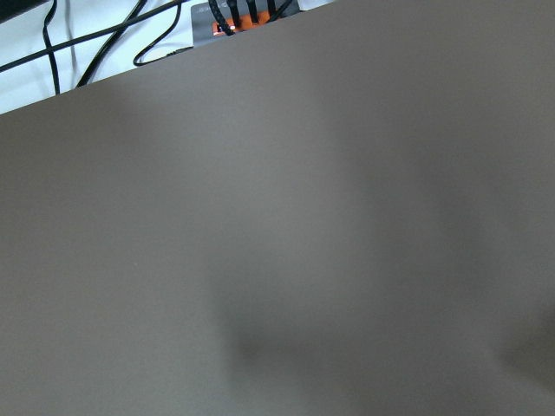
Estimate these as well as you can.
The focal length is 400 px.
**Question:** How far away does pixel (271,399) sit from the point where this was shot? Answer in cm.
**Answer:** 21.7 centimeters.

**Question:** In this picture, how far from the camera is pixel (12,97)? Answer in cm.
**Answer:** 39.1 centimeters.

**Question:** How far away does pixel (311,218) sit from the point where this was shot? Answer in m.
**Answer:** 0.246 meters.

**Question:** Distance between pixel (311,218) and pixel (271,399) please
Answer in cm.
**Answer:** 10.4 centimeters.

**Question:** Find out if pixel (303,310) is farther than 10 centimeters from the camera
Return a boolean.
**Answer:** True

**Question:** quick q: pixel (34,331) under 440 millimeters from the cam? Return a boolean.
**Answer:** True

